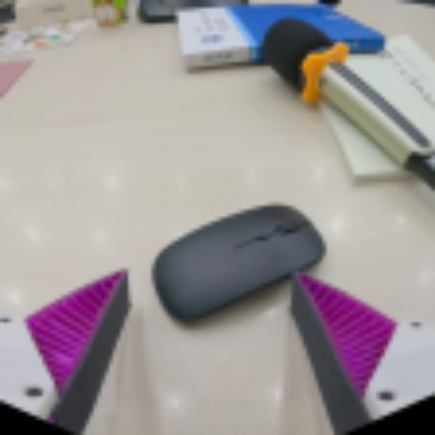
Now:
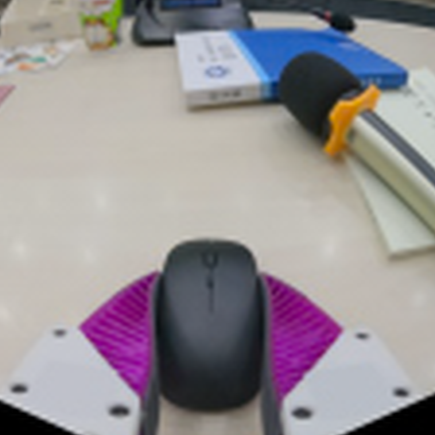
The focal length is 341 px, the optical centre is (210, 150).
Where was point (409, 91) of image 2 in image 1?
[386, 53]
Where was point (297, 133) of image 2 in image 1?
[280, 87]
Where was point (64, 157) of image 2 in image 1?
[80, 111]
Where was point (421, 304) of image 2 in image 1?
[384, 221]
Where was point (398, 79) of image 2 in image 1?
[375, 43]
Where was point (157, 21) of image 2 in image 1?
[161, 1]
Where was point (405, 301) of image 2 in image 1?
[369, 216]
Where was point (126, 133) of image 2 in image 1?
[133, 91]
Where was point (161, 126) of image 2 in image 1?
[163, 84]
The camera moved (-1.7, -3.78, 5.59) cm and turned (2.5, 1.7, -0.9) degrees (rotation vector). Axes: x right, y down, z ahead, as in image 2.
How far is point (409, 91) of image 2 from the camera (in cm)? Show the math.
In image 1: (386, 53)
Lens distortion: too large to triangulate
Depth: about 39.0 cm
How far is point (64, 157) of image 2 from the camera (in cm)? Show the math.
In image 1: (80, 111)
Lens distortion: too large to triangulate
Depth: about 31.0 cm
